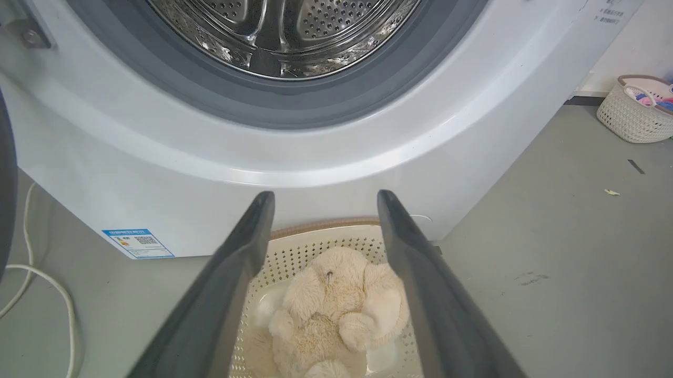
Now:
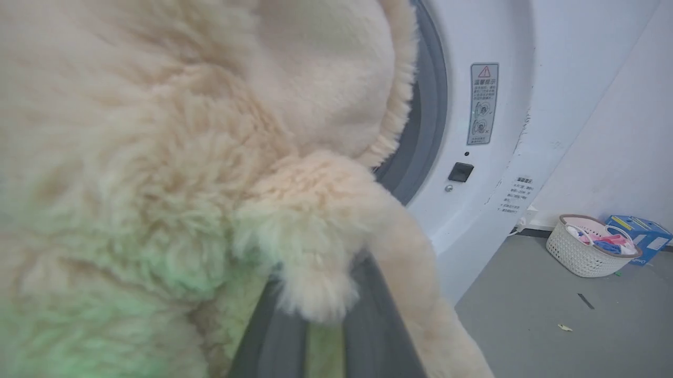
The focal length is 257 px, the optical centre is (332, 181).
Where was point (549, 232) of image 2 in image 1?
[601, 98]
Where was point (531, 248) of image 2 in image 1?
[580, 117]
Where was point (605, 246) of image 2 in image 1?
[669, 106]
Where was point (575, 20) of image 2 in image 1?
out of view
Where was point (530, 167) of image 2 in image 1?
out of view
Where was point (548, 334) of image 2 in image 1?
[593, 198]
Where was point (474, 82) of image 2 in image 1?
out of view
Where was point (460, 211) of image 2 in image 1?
[542, 29]
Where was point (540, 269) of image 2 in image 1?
[589, 137]
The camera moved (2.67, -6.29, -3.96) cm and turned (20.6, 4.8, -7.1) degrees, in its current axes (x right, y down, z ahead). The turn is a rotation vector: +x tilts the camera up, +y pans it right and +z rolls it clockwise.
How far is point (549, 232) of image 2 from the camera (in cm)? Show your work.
Match in image 1: (601, 98)
Lens distortion: too large to triangulate
Depth by eye ≈ 112.0 cm
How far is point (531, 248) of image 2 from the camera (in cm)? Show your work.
Match in image 1: (580, 117)
Lens distortion: too large to triangulate
Depth by eye ≈ 103.7 cm
